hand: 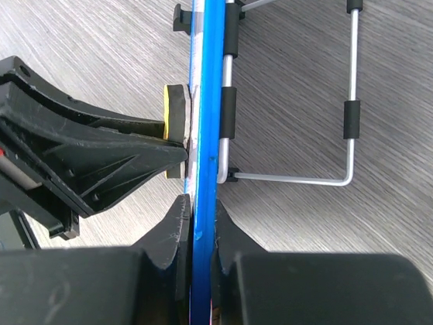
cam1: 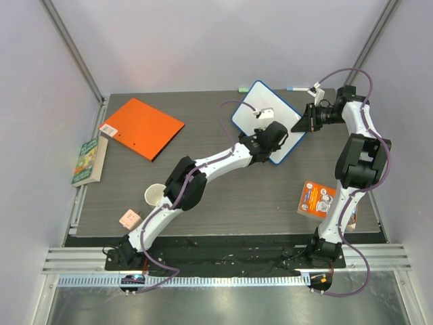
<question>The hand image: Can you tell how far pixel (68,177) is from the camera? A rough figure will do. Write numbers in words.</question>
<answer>Eighteen centimetres</answer>
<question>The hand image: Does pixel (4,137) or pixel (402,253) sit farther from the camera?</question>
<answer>Pixel (402,253)</answer>
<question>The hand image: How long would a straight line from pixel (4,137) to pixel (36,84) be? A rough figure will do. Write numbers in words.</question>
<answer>Four centimetres</answer>
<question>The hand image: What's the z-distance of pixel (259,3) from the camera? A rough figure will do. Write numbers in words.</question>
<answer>Twenty-seven centimetres</answer>
